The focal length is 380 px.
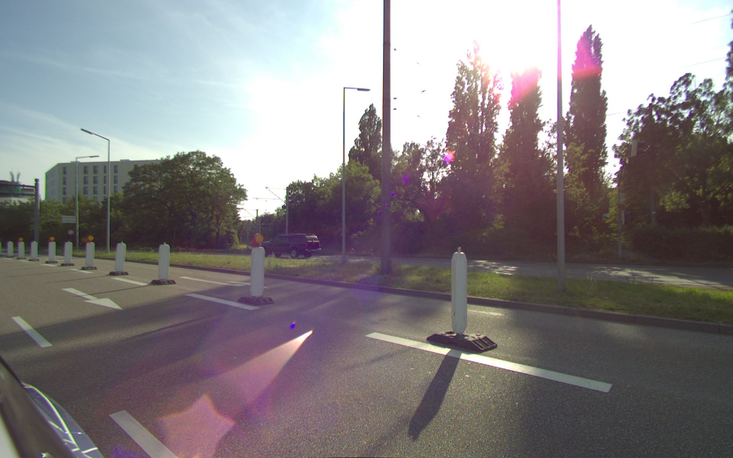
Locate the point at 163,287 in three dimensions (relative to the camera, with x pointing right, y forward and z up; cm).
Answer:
(-577, 1112, -169)

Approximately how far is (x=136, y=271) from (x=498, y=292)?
15119 mm

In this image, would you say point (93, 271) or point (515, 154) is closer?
point (93, 271)

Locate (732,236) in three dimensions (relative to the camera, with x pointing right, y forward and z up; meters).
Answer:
(19.92, 20.45, -0.47)

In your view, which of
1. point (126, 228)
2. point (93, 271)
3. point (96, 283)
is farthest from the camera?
point (126, 228)

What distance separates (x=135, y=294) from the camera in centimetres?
974

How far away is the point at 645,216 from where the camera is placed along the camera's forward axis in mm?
38942

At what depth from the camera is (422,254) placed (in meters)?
30.8

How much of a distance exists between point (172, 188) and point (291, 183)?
20843 mm

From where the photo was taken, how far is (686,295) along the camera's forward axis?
7.53m

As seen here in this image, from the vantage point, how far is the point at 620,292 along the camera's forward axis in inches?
314

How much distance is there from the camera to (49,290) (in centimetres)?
1094

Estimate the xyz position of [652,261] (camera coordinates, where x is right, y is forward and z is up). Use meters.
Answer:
(16.34, 21.32, -1.83)

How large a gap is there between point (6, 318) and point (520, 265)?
841 inches

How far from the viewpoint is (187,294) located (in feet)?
31.8

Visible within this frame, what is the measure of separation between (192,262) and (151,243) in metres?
46.4

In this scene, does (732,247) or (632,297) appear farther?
(732,247)

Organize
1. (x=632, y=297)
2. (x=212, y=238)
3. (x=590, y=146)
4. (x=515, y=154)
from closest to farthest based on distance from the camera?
1. (x=632, y=297)
2. (x=515, y=154)
3. (x=590, y=146)
4. (x=212, y=238)

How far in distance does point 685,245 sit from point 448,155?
2033 cm

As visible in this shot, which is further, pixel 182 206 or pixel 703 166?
pixel 182 206

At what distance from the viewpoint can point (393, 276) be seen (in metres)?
11.7

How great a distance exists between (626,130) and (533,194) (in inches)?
358

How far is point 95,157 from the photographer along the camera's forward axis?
34.9m
